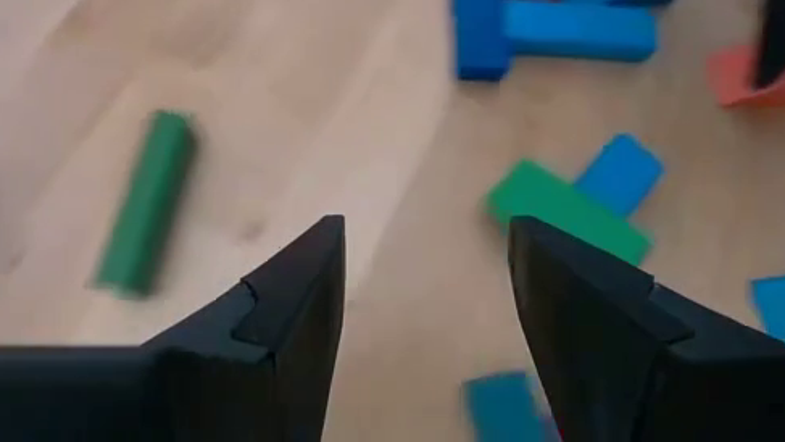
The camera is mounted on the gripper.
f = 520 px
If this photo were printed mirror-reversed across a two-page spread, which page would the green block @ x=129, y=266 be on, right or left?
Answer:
right
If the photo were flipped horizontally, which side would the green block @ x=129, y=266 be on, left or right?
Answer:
right
